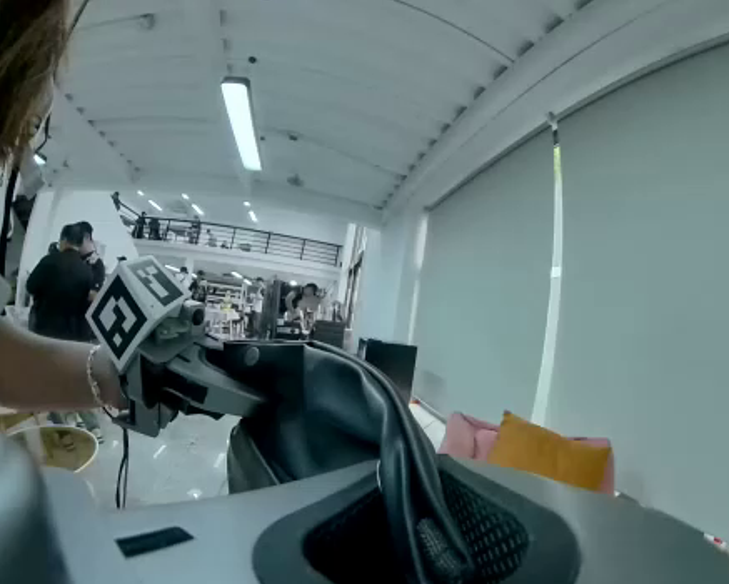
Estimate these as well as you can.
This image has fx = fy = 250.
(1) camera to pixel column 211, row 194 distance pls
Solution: 3310 millimetres.
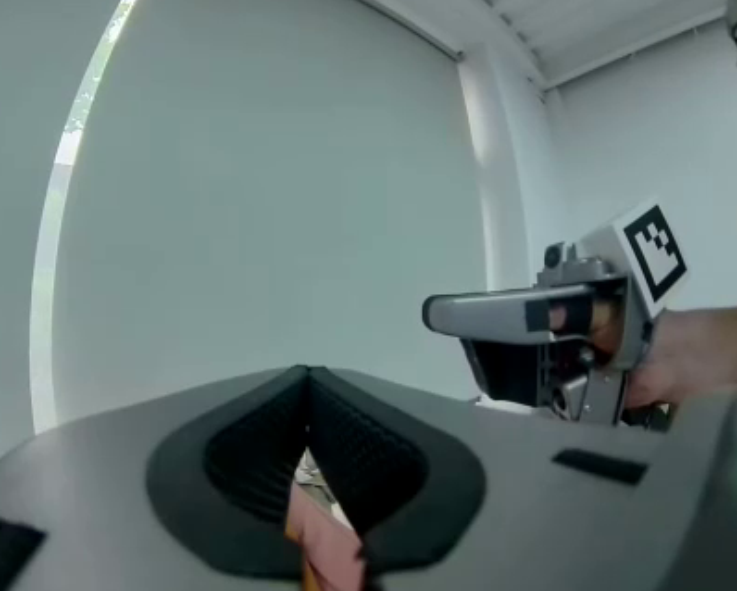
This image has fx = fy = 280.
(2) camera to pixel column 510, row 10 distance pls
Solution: 1263 millimetres.
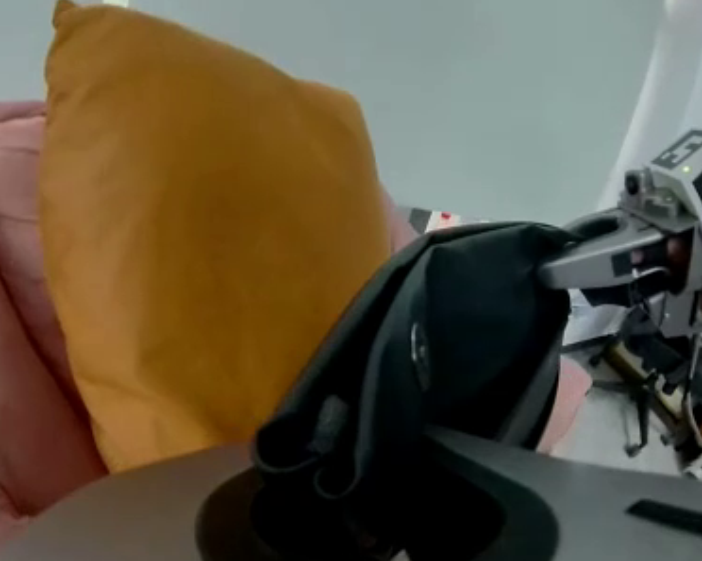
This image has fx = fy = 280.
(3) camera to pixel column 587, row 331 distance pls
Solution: 1395 millimetres.
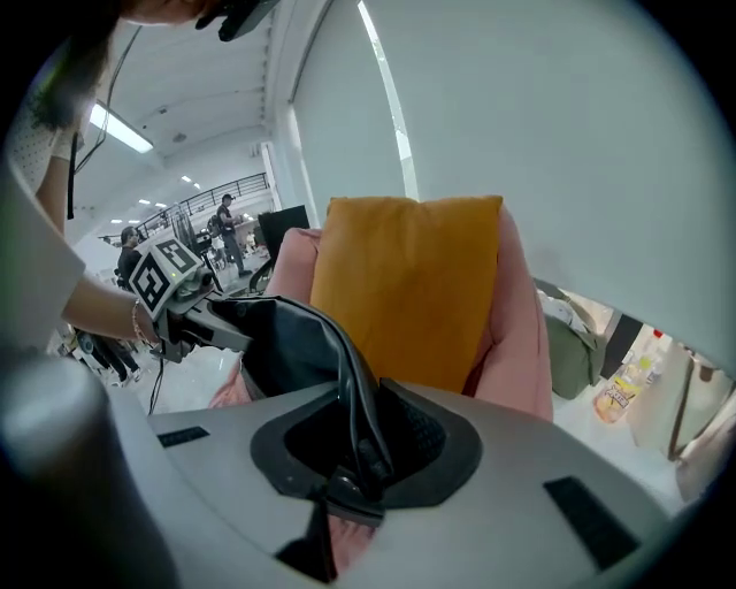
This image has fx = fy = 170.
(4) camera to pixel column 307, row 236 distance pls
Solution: 538 millimetres.
